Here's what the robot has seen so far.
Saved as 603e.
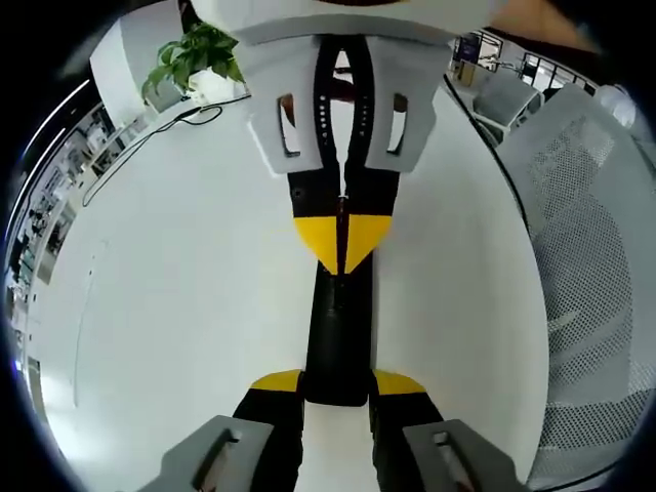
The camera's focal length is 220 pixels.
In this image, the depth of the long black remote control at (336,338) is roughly 124 mm.
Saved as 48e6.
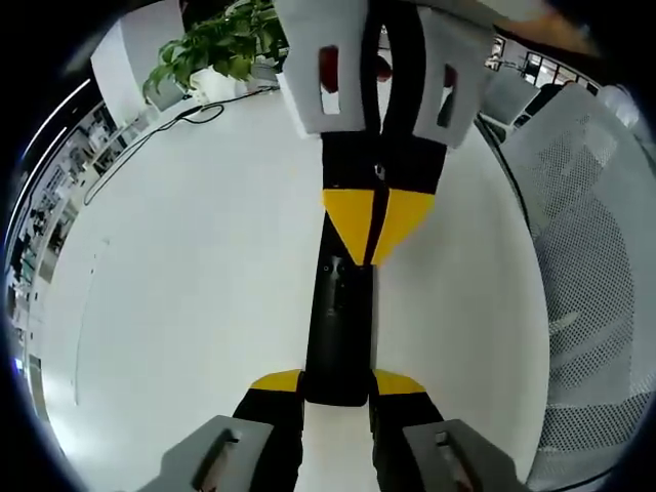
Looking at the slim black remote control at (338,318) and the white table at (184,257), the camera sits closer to the slim black remote control.
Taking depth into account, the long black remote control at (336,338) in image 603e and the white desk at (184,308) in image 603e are 130 mm apart.
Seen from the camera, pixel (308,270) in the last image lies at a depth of 158 mm.
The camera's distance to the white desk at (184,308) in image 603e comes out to 145 mm.
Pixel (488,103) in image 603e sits 754 mm from the camera.
